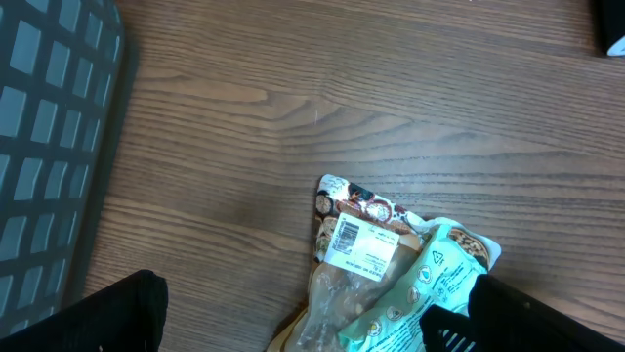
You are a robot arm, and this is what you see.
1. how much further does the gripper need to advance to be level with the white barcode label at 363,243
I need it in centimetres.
12.3
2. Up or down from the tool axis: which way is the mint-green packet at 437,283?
down
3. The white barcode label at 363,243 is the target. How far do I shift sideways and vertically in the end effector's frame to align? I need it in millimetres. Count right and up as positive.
38, -79
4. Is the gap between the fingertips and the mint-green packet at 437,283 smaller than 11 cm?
No.
